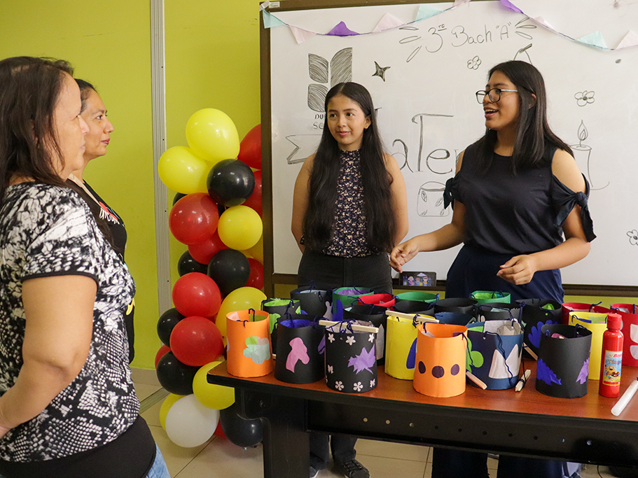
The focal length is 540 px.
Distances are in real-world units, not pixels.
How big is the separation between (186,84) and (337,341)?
2.35 m

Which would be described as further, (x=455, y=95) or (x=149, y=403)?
(x=149, y=403)

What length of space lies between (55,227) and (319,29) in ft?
6.88

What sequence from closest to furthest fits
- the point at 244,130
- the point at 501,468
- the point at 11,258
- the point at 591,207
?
the point at 11,258
the point at 501,468
the point at 591,207
the point at 244,130

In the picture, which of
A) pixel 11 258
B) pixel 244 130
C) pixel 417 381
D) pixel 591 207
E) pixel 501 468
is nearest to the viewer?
pixel 11 258

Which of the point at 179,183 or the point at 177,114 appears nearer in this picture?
the point at 179,183

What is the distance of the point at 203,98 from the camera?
308cm

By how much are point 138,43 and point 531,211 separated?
2.50 m

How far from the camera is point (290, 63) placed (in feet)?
8.80

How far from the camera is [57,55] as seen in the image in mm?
3343

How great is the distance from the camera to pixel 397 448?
2.54 metres

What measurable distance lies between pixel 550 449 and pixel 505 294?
444mm

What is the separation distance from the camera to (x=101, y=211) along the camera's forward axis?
4.88ft

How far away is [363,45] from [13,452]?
7.40 feet

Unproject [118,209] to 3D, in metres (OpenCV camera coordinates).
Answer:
(-1.25, -0.18, 3.33)

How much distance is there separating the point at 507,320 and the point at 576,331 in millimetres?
150

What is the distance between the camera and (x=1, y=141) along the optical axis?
2.91ft

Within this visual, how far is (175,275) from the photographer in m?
3.26

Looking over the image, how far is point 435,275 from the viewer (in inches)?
105

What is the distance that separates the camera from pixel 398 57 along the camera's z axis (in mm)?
2584

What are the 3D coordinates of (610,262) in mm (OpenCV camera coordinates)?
(1349, 107, 2496)

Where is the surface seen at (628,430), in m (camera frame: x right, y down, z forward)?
(0.62, 0.38, 1.08)

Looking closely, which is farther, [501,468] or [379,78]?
[379,78]
